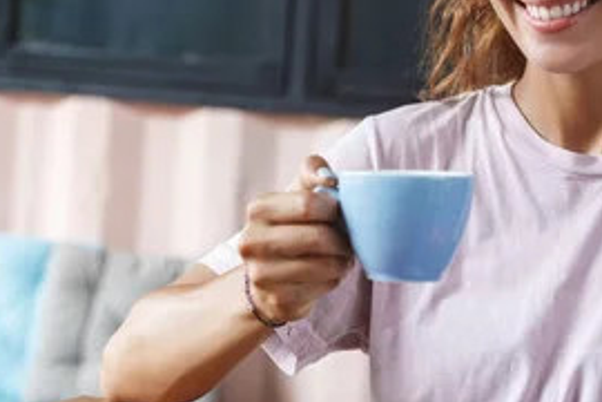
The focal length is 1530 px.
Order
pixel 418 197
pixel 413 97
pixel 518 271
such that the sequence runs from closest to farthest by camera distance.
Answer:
pixel 418 197, pixel 518 271, pixel 413 97

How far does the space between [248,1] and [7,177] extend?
2.18ft

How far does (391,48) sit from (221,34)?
1.24 ft

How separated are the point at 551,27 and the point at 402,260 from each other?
564 millimetres

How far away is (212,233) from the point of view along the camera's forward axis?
3.16 m

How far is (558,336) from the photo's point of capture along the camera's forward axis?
1.63 m

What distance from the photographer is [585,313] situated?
163cm

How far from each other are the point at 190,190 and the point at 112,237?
21 cm

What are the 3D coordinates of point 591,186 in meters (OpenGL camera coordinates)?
(0.32, 0.02, -1.69)

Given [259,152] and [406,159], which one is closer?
[406,159]

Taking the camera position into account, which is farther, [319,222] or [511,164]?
[511,164]

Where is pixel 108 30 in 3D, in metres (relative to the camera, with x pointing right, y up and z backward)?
(-0.42, 0.37, -3.28)

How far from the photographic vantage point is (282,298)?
1.39 m

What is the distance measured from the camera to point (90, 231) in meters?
3.28

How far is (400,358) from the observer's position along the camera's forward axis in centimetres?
168

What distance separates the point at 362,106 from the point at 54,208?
0.74 metres

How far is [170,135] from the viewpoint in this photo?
320cm

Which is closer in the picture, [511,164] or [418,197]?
[418,197]

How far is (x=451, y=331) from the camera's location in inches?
65.2

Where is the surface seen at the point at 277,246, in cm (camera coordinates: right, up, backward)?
(-2, -4, -132)

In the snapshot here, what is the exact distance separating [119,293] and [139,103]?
42 centimetres

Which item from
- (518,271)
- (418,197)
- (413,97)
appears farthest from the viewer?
(413,97)

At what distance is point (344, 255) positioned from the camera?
1.32 metres
